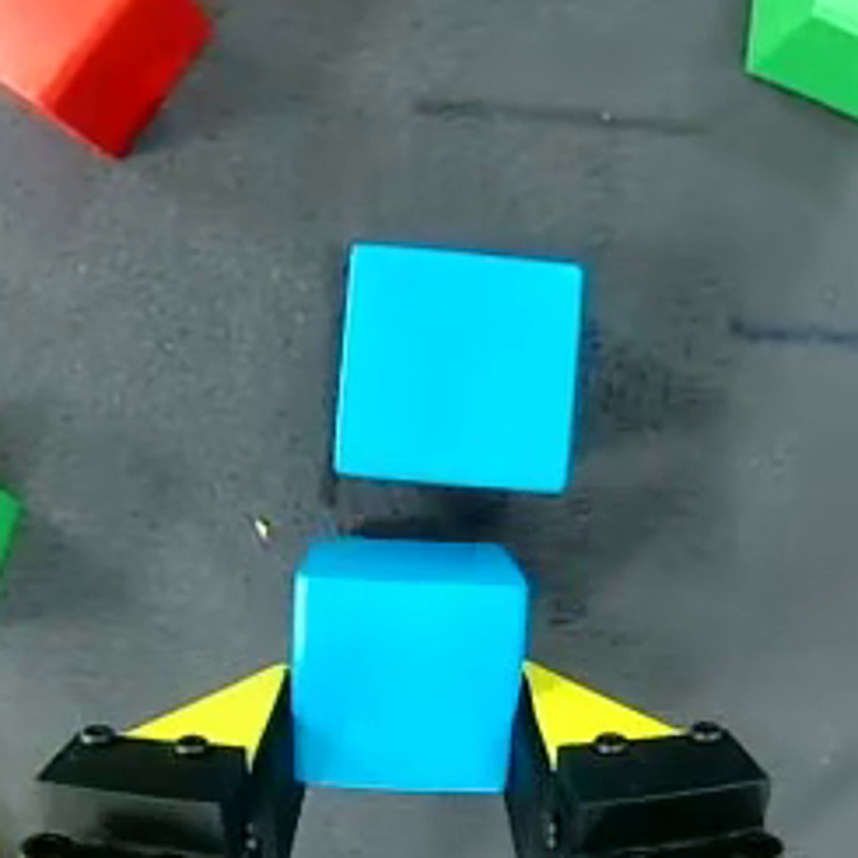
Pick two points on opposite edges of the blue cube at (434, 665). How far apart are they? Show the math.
Physical size ≈ 2.9 cm
Edge pixels: (292, 665), (523, 665)
Size in the image = 523 - 292 = 231 px
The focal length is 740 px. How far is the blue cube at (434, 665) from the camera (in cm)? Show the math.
Depth = focal length × physical size / size in the image = 740 × 2.9 / 231 = 9.3 cm
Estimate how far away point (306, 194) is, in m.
0.121
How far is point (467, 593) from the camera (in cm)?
8.7
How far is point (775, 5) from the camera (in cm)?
10.8
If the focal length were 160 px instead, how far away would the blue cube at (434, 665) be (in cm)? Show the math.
Depth = focal length × physical size / size in the image = 160 × 2.9 / 231 = 2.0 cm
